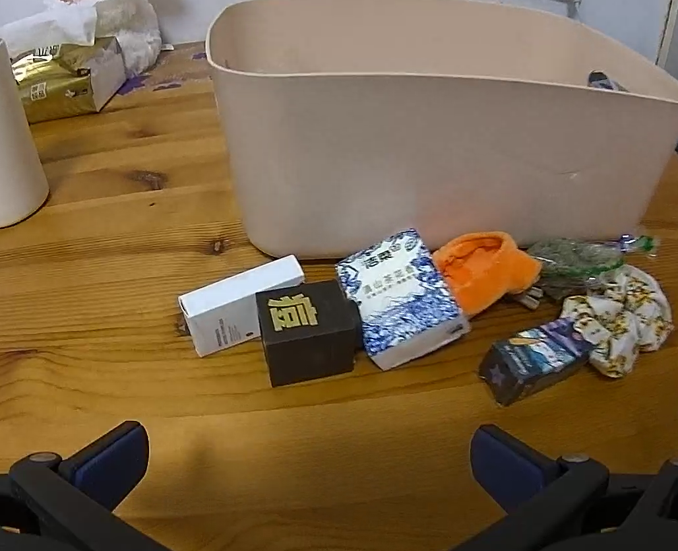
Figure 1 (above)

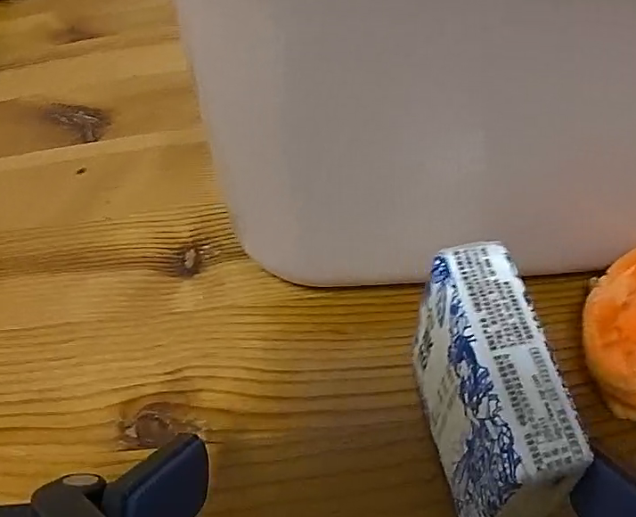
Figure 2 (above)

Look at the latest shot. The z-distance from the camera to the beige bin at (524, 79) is 5.3 inches.
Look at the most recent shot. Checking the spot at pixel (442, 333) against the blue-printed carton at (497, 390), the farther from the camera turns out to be the spot at pixel (442, 333).
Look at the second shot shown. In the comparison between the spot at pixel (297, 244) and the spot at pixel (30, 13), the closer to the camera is the spot at pixel (297, 244).
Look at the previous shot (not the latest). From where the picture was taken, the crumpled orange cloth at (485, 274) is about 9.2 inches away.
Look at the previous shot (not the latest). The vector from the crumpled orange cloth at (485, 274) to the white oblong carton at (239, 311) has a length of 4.7 inches.
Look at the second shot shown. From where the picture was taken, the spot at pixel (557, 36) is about 5.0 inches away.
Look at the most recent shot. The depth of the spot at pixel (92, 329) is 8.1 inches.
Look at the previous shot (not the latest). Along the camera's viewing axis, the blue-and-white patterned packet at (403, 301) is 8.8 inches out.
